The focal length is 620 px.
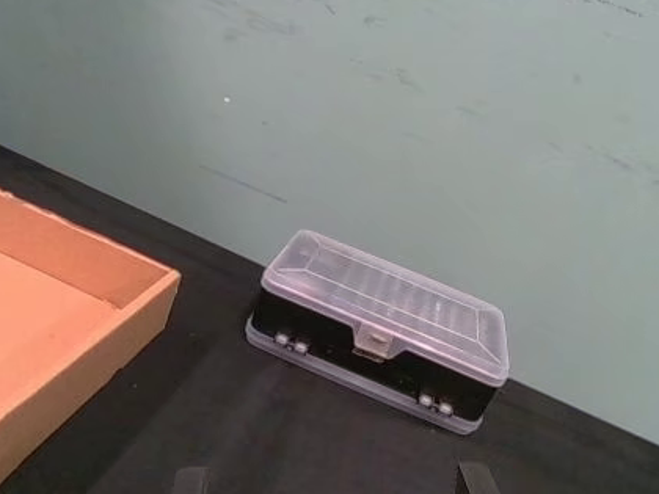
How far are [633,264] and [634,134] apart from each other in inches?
5.32

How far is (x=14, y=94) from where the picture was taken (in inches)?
31.56

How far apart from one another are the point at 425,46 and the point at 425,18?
27 mm

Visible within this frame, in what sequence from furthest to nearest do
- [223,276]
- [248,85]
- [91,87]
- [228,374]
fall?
[91,87], [248,85], [223,276], [228,374]

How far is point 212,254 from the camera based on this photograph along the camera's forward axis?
465mm

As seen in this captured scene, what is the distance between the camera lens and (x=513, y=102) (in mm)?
644

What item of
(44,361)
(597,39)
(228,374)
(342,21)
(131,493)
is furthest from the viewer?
(342,21)

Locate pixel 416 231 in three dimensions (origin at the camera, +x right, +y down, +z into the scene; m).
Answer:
(0.098, -0.017, 0.715)

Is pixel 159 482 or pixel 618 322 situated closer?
pixel 159 482

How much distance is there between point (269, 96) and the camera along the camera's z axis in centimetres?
71.0

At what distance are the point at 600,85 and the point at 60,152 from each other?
0.652 meters

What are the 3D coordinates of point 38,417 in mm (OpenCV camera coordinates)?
(-119, 70, 242)

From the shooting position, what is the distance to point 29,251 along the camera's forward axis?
36.7 cm

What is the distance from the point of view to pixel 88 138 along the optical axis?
793 millimetres

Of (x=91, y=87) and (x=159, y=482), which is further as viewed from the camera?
(x=91, y=87)

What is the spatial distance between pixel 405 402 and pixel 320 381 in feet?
0.174

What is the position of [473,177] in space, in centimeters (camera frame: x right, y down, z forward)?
(15.3, -7.4, 67.9)

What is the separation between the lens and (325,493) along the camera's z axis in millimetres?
300

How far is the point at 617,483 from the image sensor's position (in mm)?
399

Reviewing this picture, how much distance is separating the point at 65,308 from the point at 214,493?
0.481ft

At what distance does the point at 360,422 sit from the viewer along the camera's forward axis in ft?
1.172

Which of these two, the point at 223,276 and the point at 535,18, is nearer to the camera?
the point at 223,276

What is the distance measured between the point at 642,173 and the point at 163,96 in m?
0.533
